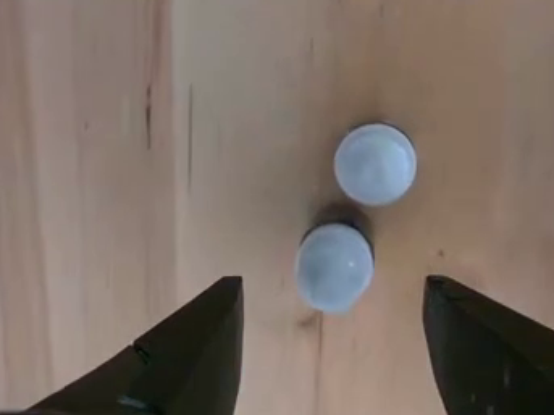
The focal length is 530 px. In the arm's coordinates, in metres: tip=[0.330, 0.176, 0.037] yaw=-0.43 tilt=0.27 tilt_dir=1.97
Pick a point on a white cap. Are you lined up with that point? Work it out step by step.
White cap: at (373, 160)
Spot straight below the gripper: (346, 303)
Gap right in the picture ≈ 0.005 m
Gap up in the picture ≈ 0.030 m
Picture right, in the arm's axes = (cos(yaw), sin(yaw)) = (cos(-0.43), sin(-0.43)) = (0.909, -0.417)
Picture up, in the arm's axes = (-sin(yaw), cos(yaw)) = (0.417, 0.909)
Move = gap right × picture right + gap up × picture up = 0.005 × (0.909, -0.417) + 0.030 × (0.417, 0.909) = (0.017, 0.025) m
Target = tip + move = (0.330, 0.176) + (0.017, 0.025) = (0.347, 0.201) m
Length of the move = √(0.017² + 0.025²) = 0.030 m
Lined up (within 0.02 m)? 0.030 ≥ 0.02, so no
